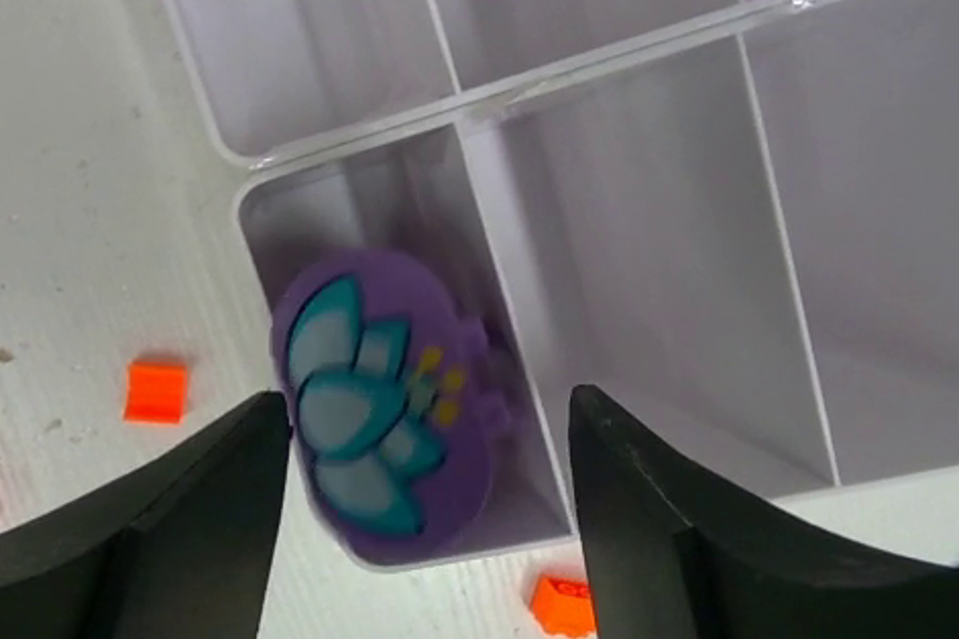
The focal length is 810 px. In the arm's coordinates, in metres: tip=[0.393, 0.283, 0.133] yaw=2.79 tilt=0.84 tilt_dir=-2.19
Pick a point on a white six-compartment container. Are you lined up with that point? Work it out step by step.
White six-compartment container: at (693, 82)
Going straight down, the gripper lands at: (410, 392)
Gap right in the image ≈ 0.058 m
Gap up in the image ≈ 0.063 m
Image right, in the arm's axes = (cos(yaw), sin(yaw)) = (cos(2.79), sin(2.79)) = (-0.939, 0.344)
Image up, in the arm's axes = (-sin(yaw), cos(yaw)) = (-0.344, -0.939)
Move = gap right * image right + gap up * image up = 0.058 * (-0.939, 0.344) + 0.063 * (-0.344, -0.939) = (-0.076, -0.039) m
Target = tip + move = (0.393, 0.283) + (-0.076, -0.039) = (0.317, 0.244) m
Length of the move = sqrt((-0.076)^2 + (-0.039)^2) = 0.085 m
Lined up (within 0.02 m)? 0.085 >= 0.02, so no
